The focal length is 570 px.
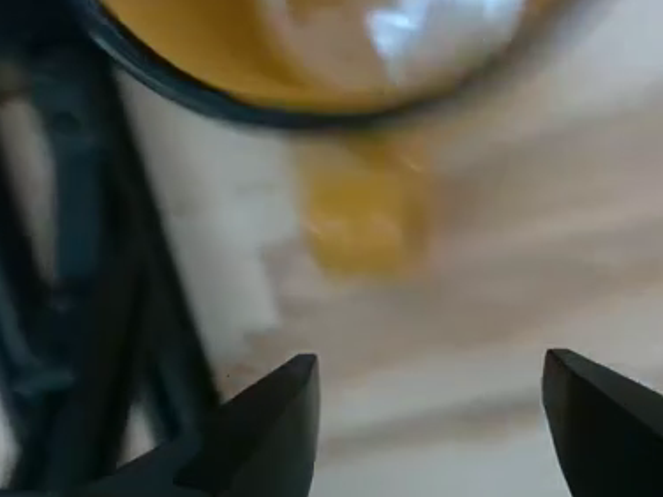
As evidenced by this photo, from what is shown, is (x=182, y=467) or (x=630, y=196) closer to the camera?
(x=182, y=467)

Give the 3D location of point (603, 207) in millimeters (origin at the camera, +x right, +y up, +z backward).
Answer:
(88, 13, -178)

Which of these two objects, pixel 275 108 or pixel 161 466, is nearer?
pixel 161 466

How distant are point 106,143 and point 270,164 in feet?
0.175

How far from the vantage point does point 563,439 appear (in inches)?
3.62

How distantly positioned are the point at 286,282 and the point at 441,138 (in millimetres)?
74

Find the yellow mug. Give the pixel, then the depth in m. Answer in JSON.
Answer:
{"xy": [334, 25], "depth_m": 0.189}

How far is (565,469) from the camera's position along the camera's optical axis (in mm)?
92

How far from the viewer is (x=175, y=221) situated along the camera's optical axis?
8.47 inches

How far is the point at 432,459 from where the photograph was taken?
0.202 meters

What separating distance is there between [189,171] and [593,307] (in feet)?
0.485

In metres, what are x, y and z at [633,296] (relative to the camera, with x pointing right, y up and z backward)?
(0.099, -0.016, -0.178)

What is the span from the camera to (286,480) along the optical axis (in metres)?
0.082

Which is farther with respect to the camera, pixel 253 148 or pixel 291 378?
pixel 253 148

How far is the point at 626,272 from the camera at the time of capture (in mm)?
178

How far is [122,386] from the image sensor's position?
17.1 cm

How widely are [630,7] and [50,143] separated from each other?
187 millimetres

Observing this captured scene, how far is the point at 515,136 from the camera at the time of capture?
7.17 inches
